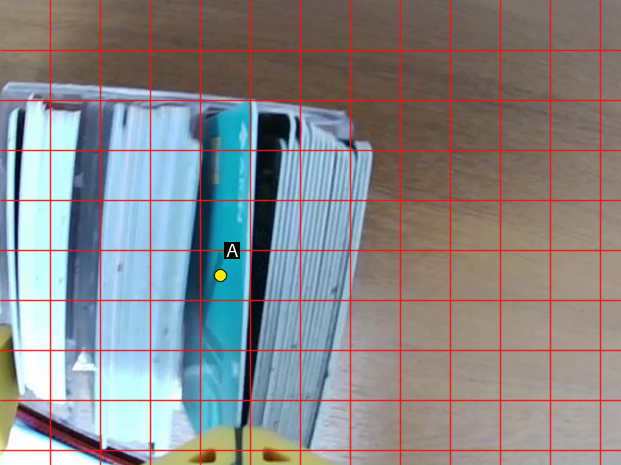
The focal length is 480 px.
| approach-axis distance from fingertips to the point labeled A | 2.1 cm. |
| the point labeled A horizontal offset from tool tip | Left: 0.9 cm. |
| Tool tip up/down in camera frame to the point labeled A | Up. |
